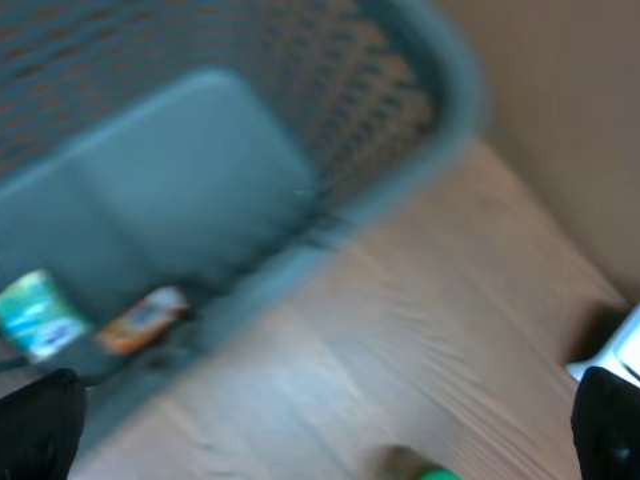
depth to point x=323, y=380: 506 mm.
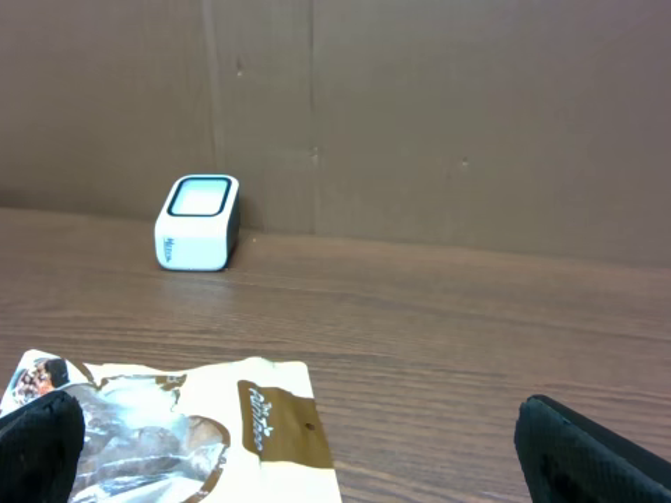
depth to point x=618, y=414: 353 mm.
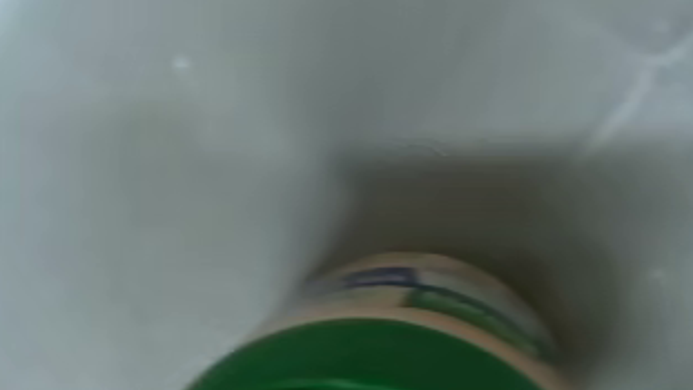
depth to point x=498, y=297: 136 mm.
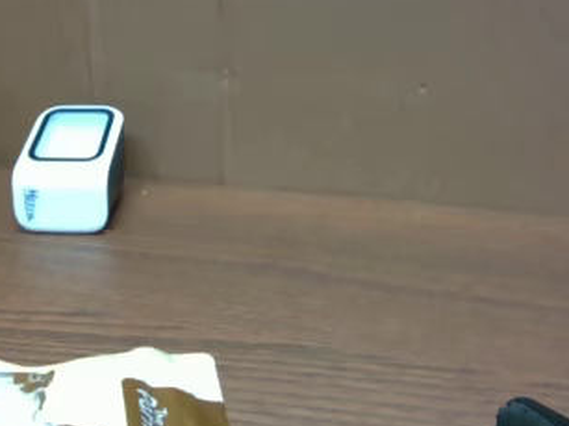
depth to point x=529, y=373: 399 mm.
